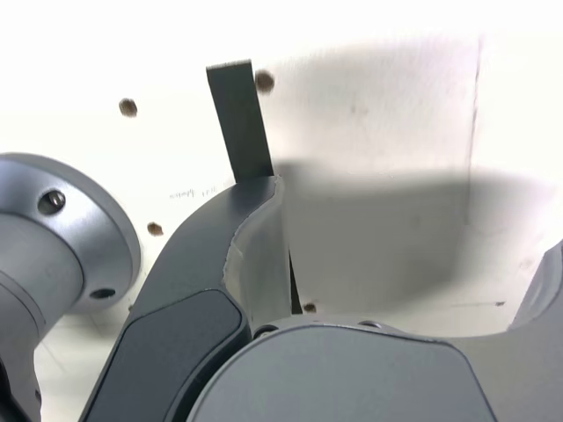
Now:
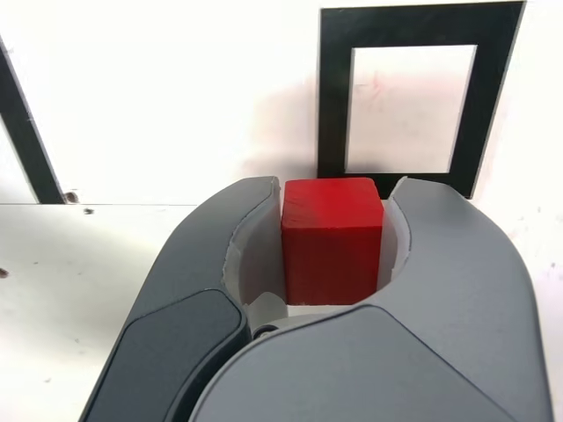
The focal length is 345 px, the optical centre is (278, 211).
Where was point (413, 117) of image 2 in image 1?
out of view
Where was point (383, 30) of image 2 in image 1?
out of view
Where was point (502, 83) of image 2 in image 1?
out of view
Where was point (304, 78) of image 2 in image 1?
out of view
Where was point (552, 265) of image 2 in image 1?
out of view
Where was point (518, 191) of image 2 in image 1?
out of view
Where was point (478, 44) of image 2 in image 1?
out of view
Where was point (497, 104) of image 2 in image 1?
out of view
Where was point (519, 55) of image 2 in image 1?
out of view
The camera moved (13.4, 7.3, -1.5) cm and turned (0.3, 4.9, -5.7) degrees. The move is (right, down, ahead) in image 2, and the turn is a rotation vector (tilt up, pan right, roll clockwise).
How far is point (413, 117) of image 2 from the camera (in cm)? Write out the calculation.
Same point in image 1: out of view, so can't triangulate
Estimated depth ≈ 19.2 cm
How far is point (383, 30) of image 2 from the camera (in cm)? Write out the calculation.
Same point in image 1: out of view, so can't triangulate
Estimated depth ≈ 17.2 cm
